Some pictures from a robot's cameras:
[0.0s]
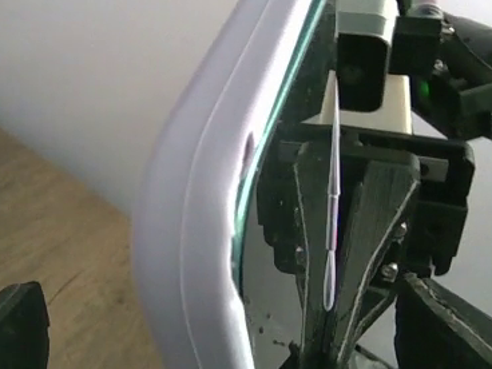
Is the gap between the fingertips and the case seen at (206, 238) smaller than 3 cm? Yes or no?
no
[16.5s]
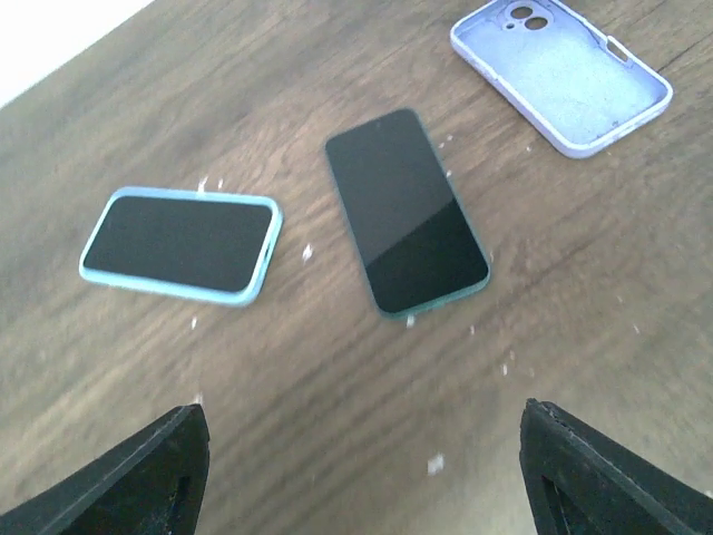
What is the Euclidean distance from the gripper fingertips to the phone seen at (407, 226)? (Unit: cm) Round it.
19
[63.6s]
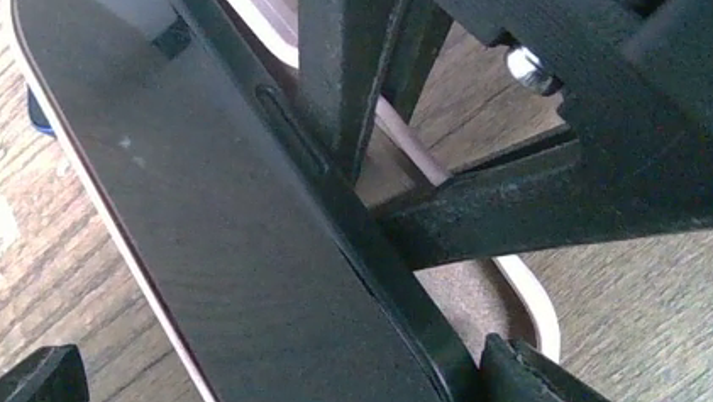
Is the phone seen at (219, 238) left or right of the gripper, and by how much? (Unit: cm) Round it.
1 left
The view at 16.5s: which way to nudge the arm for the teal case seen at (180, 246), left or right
left
